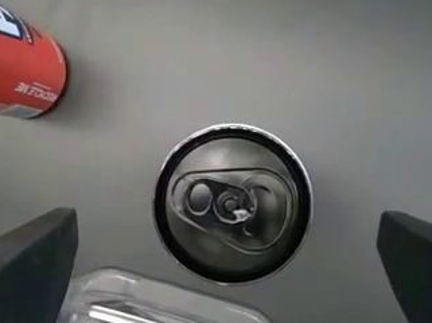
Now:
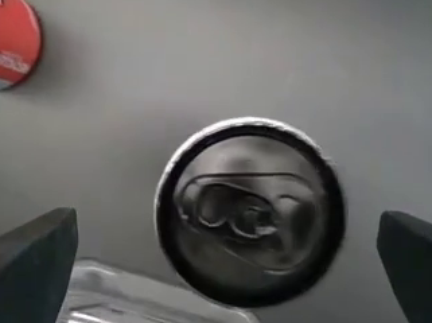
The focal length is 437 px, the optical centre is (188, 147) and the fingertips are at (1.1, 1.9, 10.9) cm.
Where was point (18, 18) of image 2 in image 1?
[45, 53]
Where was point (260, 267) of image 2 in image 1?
[240, 248]
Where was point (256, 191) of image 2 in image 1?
[234, 184]
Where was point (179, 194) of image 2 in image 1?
[171, 189]
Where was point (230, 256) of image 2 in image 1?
[215, 240]
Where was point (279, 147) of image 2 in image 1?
[253, 146]
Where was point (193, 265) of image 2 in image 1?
[187, 246]
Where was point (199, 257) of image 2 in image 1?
[191, 243]
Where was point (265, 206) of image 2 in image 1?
[243, 196]
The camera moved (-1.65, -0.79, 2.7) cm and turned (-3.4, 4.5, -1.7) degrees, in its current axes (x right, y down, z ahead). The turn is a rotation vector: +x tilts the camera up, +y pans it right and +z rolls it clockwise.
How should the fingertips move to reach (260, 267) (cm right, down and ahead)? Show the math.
Same point in image 1: (240, 248)
Lens distortion: small
Without the rotation = (240, 248) rotated by (3.4, -4.5, 1.7) degrees = (202, 221)
Shift in x = 202 - 260 = -58 px
Pixels from centre = 202 - 188 = 14 px
Depth = (focal length × move right - pixels from centre × move ahead) / shift = (437 × (-1.65) - 14 × 2.7) / (-58) = (-721.05 - 37.8) / (-58) = -758.85 / (-58) = 13.1 cm
Right of the camera = (x - centre x) × depth / focal length = (260 - 188) × 13.1 / 437 = 2.2 cm
Down from the camera = (y - centre y) × depth / focal length = (267 - 147) × 13.1 / 437 = 3.6 cm
Offset = (right, down, depth) - fingertips = (2.2, 3.6, 13.1) - (1.1, 1.9, 10.9) = (1.1, 1.7, 2.2) cm
Would closing now pinch that exact spot? no
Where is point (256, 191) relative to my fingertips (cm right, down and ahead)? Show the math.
Same point in image 1: (234, 184)
Lens distortion: small
Without the rotation = (234, 184) rotated by (3.4, -4.5, 1.7) degrees = (199, 159)
Shift in x = 199 - 256 = -57 px
Pixels from centre = 199 - 188 = 11 px
Depth = (focal length × move right - pixels from centre × move ahead) / shift = (437 × (-1.65) - 11 × 2.7) / (-57) = (-721.05 - 29.7) / (-57) = -750.75 / (-57) = 13.2 cm
Right of the camera = (x - centre x) × depth / focal length = (256 - 188) × 13.2 / 437 = 2.1 cm
Down from the camera = (y - centre y) × depth / focal length = (191 - 147) × 13.2 / 437 = 1.3 cm
Offset = (right, down, depth) - fingertips = (2.1, 1.3, 13.2) - (1.1, 1.9, 10.9) = (1.0, -0.6, 2.3) cm
Would closing now pinch that exact spot? no
